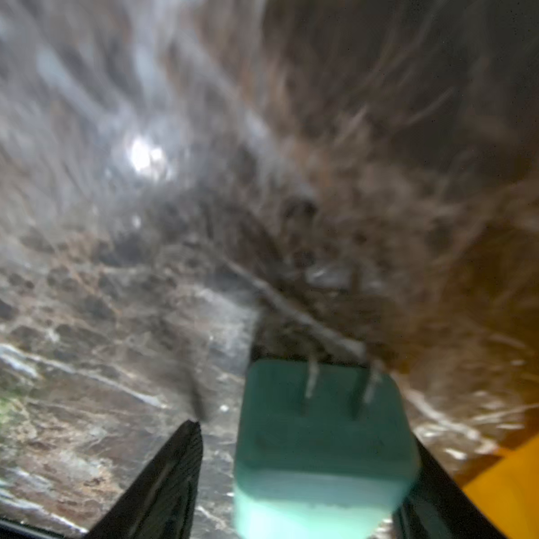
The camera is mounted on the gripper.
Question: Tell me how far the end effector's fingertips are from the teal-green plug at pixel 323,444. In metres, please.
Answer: I estimate 0.031 m.

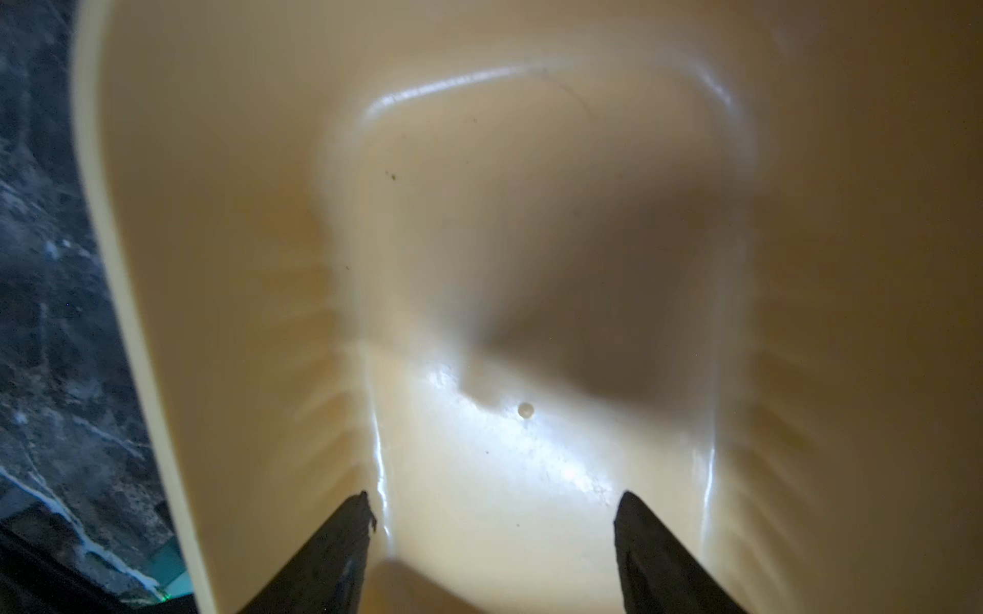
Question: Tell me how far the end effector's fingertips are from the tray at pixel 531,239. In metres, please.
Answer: I estimate 0.079 m.

